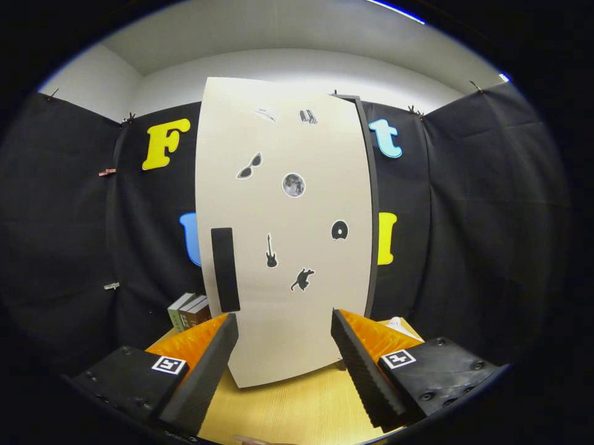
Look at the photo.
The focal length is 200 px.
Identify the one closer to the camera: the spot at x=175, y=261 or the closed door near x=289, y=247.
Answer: The closed door near x=289, y=247.
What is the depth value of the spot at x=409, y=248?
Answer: 105.4 centimeters.
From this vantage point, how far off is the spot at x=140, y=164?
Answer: 75.0 centimeters.
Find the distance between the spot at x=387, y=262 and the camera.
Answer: 104.3 centimeters.
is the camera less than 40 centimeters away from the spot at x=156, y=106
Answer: No.
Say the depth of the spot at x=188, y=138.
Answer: 77.6 centimeters.
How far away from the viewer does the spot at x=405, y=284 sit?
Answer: 107.6 centimeters.
